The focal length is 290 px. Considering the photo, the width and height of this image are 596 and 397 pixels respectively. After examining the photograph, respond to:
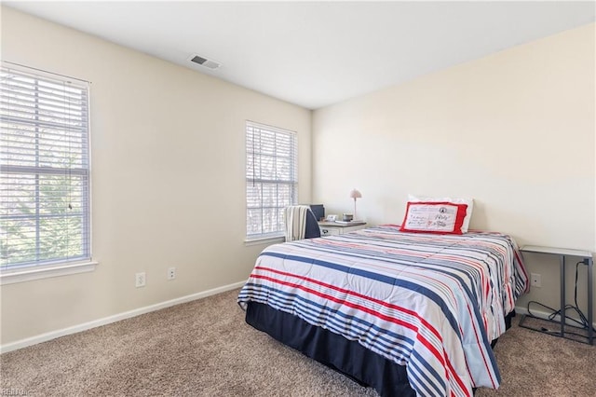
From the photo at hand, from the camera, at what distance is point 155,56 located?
2.71 metres

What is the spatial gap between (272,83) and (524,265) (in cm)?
315

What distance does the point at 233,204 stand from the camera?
3385 mm

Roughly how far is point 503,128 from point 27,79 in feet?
13.0

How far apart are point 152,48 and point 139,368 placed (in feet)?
8.38

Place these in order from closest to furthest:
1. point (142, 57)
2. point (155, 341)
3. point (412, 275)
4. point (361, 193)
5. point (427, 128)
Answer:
point (412, 275)
point (155, 341)
point (142, 57)
point (427, 128)
point (361, 193)

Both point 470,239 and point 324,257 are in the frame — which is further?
point 470,239

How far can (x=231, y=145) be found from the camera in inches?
132

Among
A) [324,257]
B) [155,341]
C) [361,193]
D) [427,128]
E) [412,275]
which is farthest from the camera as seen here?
[361,193]

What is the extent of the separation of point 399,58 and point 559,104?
139 cm

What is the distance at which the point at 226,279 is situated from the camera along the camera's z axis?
10.9ft

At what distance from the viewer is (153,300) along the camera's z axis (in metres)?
2.73

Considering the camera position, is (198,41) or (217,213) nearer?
(198,41)

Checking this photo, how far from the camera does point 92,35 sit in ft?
7.77

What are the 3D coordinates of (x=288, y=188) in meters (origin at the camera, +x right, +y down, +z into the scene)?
(-0.14, -0.14, 4.10)

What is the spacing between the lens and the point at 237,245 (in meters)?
3.42

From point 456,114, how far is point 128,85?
321cm

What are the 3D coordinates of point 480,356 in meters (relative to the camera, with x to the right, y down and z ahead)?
(0.80, 0.69, 1.25)

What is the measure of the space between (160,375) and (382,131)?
3.26 meters

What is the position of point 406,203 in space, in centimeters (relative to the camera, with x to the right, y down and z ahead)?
(125, 6, 332)

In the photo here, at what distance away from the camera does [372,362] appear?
1408mm

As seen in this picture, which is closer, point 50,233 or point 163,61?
point 50,233

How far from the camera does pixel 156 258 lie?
276 centimetres
